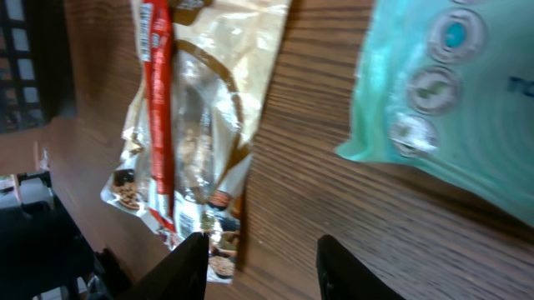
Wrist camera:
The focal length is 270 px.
TCP lateral offset to the barcode at x=145, y=36 = 2.8 inches left.
the barcode at x=145, y=36 along-axis offset from the fingertips = 3.9 inches.
